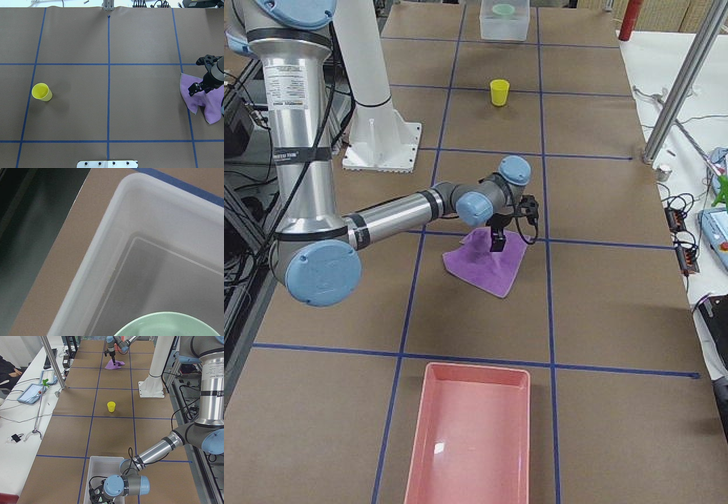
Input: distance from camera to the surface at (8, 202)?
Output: 119.6 centimetres
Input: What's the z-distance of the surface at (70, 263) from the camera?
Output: 27.4 centimetres
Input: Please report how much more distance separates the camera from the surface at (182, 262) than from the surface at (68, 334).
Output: 6.0 centimetres
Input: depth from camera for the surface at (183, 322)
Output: 22.9 centimetres
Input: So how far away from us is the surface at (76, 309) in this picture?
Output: 19.4 centimetres
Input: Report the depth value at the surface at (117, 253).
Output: 27.1 centimetres
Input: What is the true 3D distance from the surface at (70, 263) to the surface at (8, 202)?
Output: 103.3 centimetres
